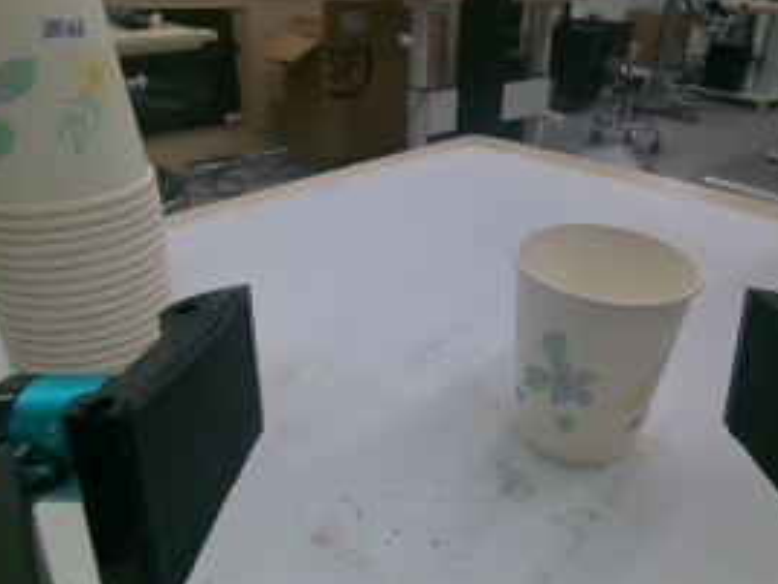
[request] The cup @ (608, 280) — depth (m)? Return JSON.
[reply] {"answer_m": 0.267}
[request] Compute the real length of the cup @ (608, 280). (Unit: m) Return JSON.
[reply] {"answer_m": 0.097}
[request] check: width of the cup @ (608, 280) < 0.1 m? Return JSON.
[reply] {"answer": true}
